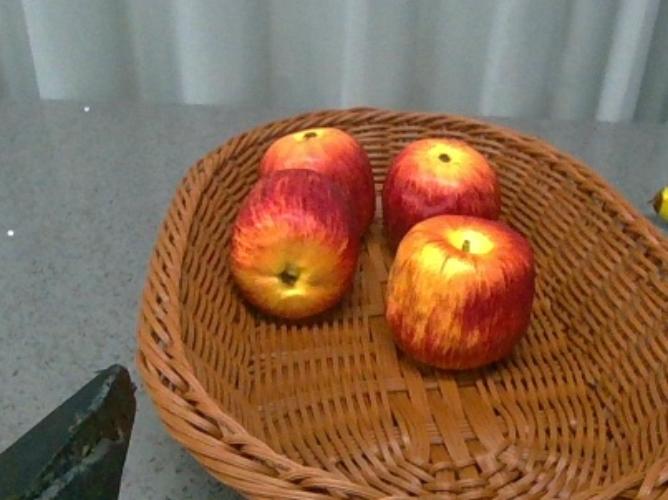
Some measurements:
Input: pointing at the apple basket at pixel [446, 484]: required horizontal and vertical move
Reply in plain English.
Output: To face the apple basket head-on, the hand should translate 3.2 cm right and 14.1 cm down.
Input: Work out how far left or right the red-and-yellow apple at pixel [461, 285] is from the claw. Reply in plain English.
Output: Taken left-right from the claw, the red-and-yellow apple at pixel [461, 285] is located 4.2 cm right.
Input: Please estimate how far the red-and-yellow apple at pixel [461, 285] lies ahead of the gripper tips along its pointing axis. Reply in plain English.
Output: Projected onto the approach axis, the distance from the fingertips to the red-and-yellow apple at pixel [461, 285] comes to 15.3 cm.
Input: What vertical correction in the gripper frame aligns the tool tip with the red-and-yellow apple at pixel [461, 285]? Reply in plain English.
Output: In the end effector's frame, the vertical correction needed to align with the red-and-yellow apple at pixel [461, 285] is 8.7 cm down.
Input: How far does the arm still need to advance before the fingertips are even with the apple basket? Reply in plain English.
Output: In the pointing direction, the distance still to close between the jaws and the apple basket is 9.6 cm.
